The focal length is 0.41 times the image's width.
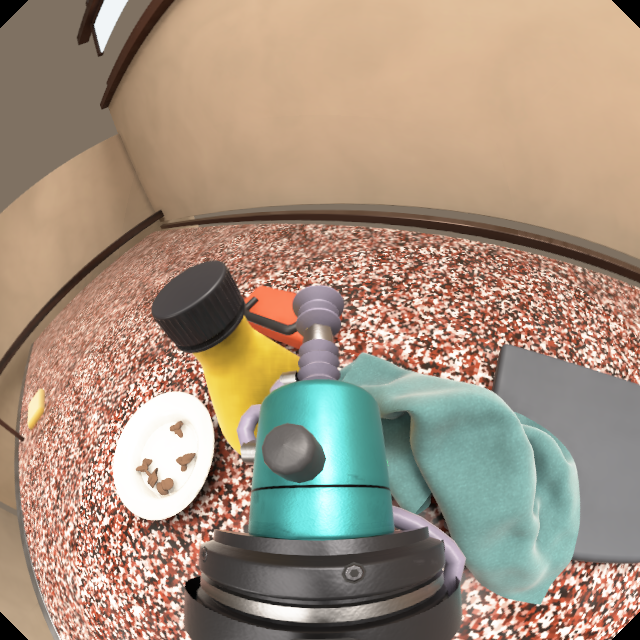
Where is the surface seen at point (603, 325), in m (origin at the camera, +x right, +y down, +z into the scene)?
(0.357, 0.007, 0.187)

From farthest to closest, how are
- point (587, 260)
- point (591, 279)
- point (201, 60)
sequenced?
point (201, 60), point (587, 260), point (591, 279)

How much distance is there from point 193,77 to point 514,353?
1158 millimetres

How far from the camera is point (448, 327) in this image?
0.26 metres

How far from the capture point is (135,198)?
4.258 ft

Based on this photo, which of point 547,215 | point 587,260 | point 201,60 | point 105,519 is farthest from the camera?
point 201,60

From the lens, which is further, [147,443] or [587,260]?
[587,260]

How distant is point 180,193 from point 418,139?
119.1 cm

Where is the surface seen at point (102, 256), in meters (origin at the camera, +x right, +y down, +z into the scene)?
(-1.290, -0.377, 1.137)

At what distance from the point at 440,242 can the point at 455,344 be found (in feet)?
0.72

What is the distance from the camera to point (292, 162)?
0.68 meters

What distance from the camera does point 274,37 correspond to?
380 millimetres

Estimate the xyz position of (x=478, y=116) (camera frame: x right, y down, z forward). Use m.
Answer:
(0.316, -0.406, 0.339)

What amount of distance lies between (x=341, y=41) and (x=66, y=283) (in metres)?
1.69

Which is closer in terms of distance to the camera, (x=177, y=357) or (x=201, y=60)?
(x=177, y=357)

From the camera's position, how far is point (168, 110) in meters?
0.73

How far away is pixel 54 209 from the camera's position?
86.0 centimetres

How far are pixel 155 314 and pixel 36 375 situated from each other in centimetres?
95.4

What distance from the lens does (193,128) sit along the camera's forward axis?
2.468 feet

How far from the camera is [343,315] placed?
319 millimetres

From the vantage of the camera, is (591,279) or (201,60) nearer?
(591,279)

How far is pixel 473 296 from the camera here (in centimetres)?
28.6

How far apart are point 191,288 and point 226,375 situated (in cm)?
3.6
